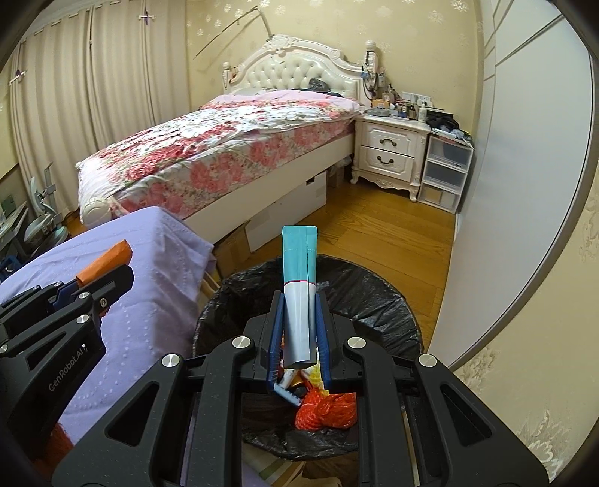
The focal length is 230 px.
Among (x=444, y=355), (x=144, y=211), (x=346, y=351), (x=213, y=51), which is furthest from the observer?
(x=213, y=51)

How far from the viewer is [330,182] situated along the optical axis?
158.5 centimetres

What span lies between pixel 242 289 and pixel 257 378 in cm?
25.6

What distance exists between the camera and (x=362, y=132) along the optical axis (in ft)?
4.79

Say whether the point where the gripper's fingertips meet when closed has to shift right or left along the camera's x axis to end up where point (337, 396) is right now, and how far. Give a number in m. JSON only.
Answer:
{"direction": "right", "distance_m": 0.040}

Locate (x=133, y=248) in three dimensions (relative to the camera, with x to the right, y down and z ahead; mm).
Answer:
(-231, 9, 258)

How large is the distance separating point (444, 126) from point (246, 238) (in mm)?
1418

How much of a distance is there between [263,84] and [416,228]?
6.712 feet

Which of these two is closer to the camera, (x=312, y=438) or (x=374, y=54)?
(x=312, y=438)

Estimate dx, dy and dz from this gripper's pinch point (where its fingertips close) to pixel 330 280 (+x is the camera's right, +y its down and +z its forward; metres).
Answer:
(0.043, 0.020, 0.210)

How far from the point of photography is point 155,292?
8.29 inches

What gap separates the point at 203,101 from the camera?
2651 millimetres

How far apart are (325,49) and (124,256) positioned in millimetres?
2202

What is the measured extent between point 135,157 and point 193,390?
894 mm

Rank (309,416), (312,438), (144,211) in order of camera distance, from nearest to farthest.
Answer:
1. (312,438)
2. (309,416)
3. (144,211)

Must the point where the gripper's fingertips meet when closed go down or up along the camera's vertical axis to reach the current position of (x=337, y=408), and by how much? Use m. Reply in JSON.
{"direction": "down", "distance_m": 0.144}

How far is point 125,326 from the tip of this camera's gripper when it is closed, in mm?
179

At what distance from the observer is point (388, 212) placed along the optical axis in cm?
143.6

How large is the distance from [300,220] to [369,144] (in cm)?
75.5

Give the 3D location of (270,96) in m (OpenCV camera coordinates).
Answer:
(-0.256, -1.230, 1.663)

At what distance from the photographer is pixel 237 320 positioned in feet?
1.02

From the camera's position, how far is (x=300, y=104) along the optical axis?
130.0 cm

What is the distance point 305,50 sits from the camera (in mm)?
1592

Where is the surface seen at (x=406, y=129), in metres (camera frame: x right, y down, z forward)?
(0.694, -0.741, 1.277)

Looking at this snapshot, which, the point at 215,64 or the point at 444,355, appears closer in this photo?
the point at 444,355

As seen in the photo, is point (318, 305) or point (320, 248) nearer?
point (318, 305)

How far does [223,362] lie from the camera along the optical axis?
0.06 metres
